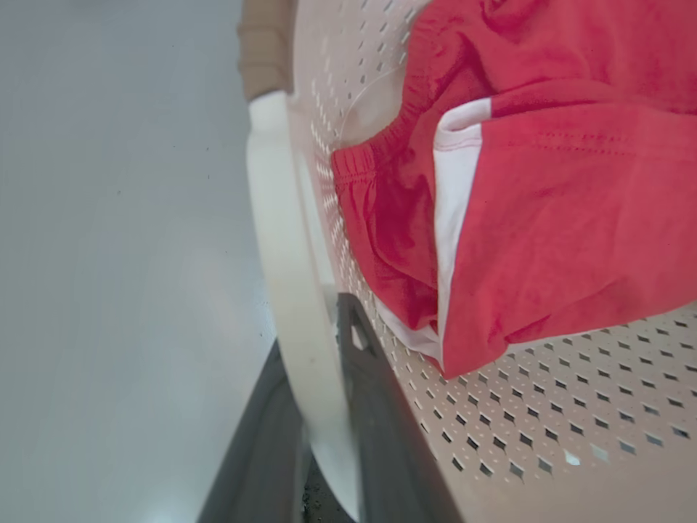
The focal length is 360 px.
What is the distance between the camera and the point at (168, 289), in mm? About 418 mm.
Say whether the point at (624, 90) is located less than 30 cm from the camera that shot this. Yes.
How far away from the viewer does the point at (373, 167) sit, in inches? About 6.5 in.
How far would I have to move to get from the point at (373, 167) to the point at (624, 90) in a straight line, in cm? About 10.5 cm.
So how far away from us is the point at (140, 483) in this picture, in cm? About 36.5 cm.
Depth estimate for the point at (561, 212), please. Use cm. About 13.9 cm.
